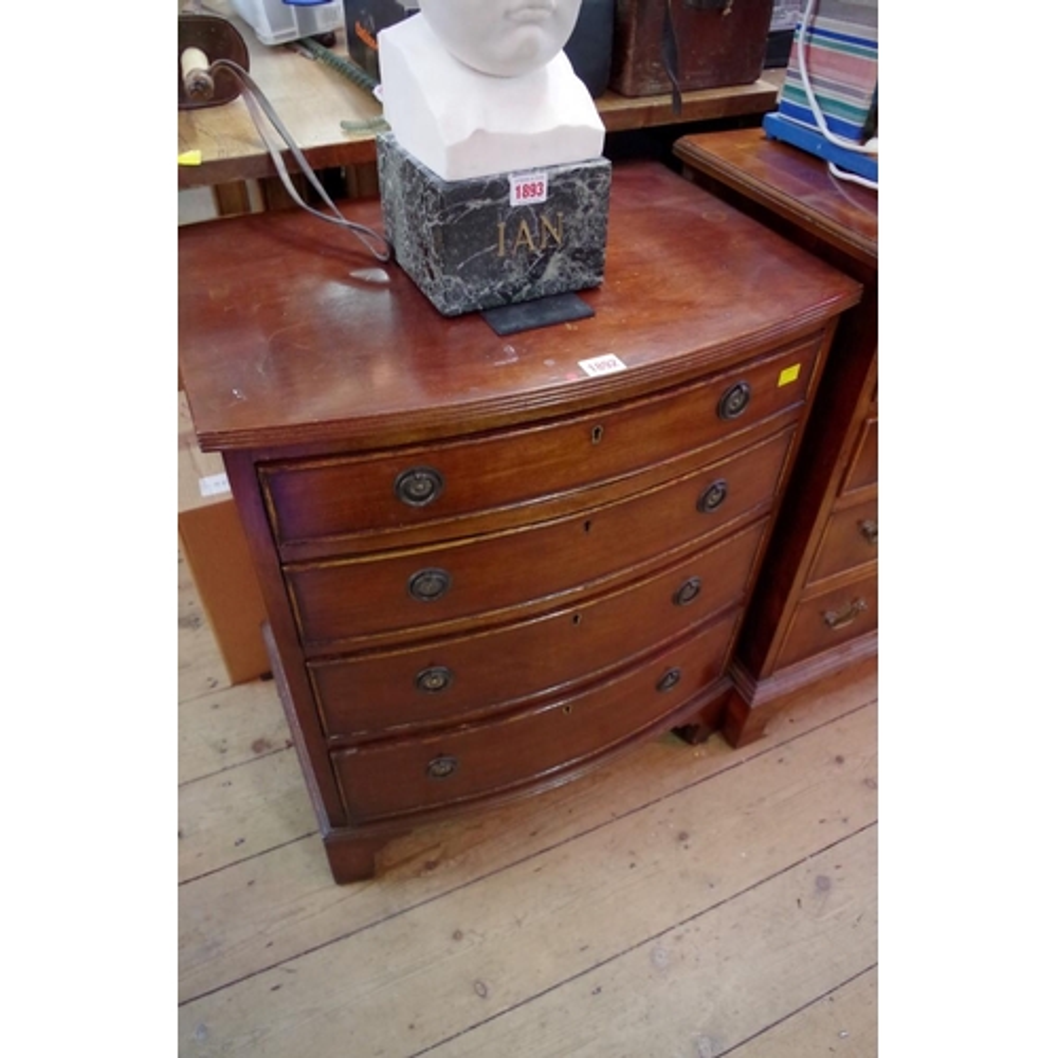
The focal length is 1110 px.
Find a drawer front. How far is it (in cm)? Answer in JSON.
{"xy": [527, 458], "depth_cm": 100.6}
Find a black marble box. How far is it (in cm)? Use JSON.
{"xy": [494, 229], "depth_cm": 100.1}
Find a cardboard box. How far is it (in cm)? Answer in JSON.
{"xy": [219, 557], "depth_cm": 149.0}
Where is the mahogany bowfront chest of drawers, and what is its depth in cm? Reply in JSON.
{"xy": [498, 494], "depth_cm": 101.9}
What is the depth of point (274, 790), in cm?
153.2
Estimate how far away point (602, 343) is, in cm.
100.5
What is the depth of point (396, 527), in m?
1.00
